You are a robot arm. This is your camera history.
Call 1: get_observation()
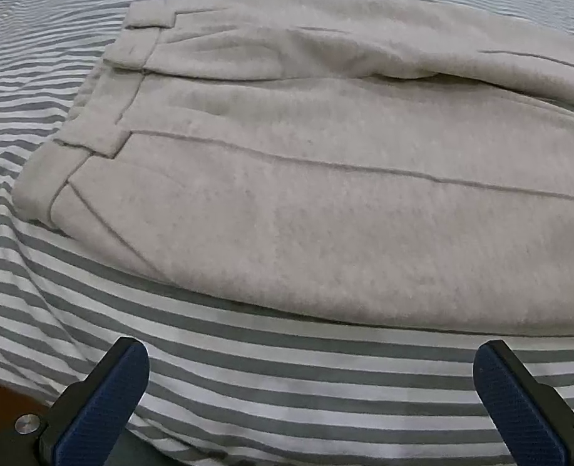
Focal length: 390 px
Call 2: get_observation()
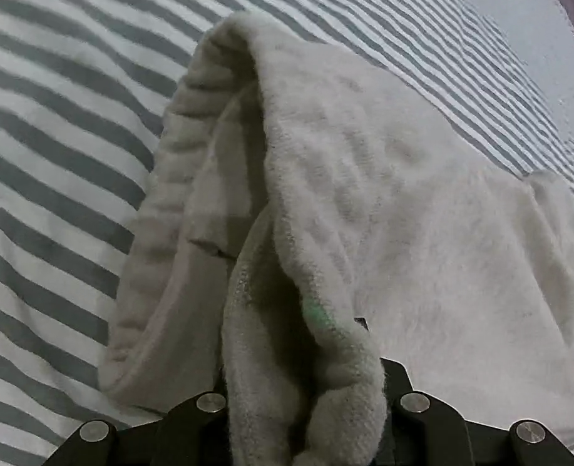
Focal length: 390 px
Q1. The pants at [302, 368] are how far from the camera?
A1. ~9.2cm

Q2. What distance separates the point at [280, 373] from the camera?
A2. ~8.8cm

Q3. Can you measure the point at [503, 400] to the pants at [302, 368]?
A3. ~16.1cm

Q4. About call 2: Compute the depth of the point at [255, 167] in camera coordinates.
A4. ~12.0cm

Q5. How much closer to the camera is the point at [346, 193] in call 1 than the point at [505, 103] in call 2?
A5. 8.7cm

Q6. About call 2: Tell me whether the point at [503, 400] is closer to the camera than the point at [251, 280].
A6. no

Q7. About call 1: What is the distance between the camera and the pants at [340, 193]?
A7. ~25.1cm

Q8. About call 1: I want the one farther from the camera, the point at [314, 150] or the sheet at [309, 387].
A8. the point at [314, 150]

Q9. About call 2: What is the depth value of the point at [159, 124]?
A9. ~15.2cm

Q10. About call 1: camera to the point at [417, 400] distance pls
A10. ~18.8cm

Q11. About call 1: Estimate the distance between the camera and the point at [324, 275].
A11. ~22.0cm

